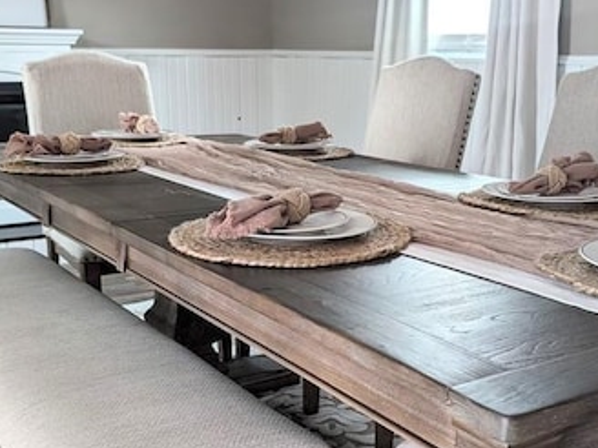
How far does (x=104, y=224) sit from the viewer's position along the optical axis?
1.57m

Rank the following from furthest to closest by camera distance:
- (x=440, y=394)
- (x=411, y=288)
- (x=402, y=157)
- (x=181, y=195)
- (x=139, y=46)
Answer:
1. (x=139, y=46)
2. (x=402, y=157)
3. (x=181, y=195)
4. (x=411, y=288)
5. (x=440, y=394)

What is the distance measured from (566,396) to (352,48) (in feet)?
13.6

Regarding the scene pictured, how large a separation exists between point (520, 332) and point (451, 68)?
1.78m

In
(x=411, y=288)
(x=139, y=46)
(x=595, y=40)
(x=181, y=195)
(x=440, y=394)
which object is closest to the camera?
(x=440, y=394)

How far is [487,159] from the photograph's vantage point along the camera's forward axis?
3.68 metres

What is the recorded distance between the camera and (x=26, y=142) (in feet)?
7.29

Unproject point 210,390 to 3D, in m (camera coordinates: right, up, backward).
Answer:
(-0.15, -0.28, -1.41)

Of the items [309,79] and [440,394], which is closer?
[440,394]

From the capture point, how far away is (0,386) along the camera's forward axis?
57.7 inches

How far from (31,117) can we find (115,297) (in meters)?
0.93

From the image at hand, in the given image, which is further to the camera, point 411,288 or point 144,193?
point 144,193

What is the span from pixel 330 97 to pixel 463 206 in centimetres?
331

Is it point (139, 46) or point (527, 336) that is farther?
point (139, 46)

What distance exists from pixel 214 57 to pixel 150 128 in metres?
2.71

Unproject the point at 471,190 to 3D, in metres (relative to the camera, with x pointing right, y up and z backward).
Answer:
(0.39, 0.08, -1.92)

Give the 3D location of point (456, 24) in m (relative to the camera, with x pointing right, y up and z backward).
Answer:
(0.75, 0.94, -4.06)

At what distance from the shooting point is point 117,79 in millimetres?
3110

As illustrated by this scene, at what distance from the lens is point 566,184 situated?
170 centimetres

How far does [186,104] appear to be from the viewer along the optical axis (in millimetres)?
5233

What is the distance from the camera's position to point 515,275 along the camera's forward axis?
3.99 feet

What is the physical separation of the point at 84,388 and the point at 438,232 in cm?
66

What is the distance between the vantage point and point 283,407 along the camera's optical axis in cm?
255
